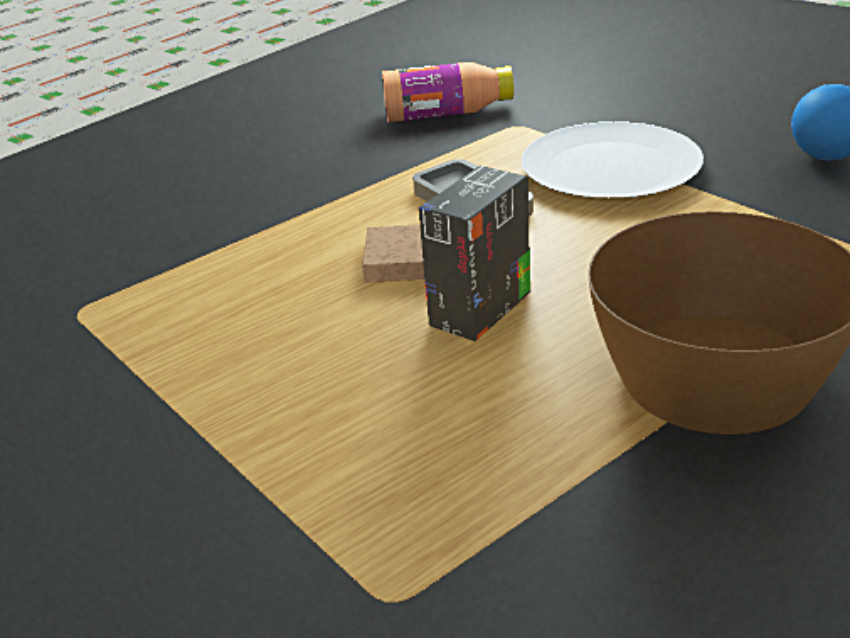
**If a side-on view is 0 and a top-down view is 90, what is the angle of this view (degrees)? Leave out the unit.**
33

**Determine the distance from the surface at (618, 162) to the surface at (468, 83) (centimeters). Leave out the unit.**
17

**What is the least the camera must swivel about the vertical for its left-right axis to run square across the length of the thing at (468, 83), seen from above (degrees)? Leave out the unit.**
87

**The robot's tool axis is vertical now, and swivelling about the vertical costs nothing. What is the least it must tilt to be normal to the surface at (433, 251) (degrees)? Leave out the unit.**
90

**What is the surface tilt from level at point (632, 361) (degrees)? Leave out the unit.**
74

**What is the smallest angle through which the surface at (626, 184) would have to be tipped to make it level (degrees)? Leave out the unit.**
2

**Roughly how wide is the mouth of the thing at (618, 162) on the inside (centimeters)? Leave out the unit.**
14

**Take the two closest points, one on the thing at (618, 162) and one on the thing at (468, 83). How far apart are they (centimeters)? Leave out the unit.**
8

